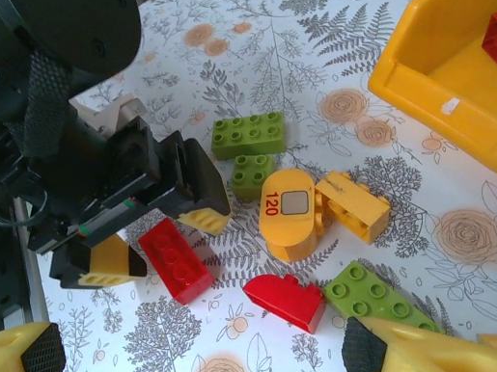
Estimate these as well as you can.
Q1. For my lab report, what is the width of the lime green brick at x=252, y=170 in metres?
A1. 0.029

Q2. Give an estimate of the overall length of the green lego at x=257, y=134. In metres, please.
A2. 0.063

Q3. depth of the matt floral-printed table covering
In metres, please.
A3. 0.428

